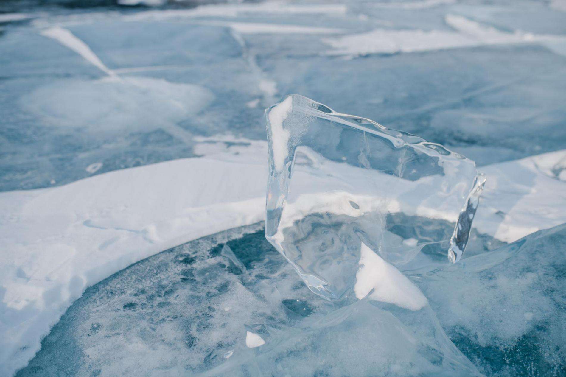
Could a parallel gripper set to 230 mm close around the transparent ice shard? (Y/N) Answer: N.
